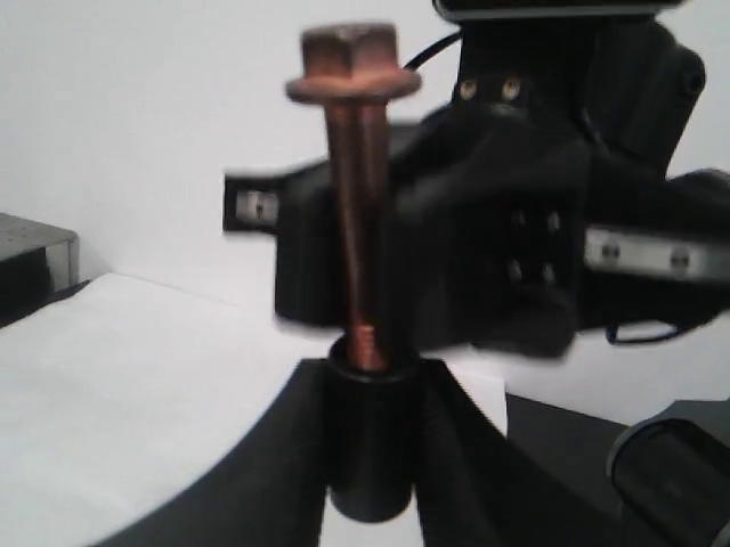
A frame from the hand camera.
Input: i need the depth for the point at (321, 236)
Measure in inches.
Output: 4.1 in or so.
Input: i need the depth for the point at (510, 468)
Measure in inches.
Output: 3.0 in or so.
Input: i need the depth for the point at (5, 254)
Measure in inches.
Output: 27.9 in or so.
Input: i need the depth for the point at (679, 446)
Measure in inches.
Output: 15.2 in or so.
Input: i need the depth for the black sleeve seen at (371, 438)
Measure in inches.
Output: 4.1 in or so.
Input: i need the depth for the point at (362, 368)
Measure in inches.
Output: 4.0 in or so.
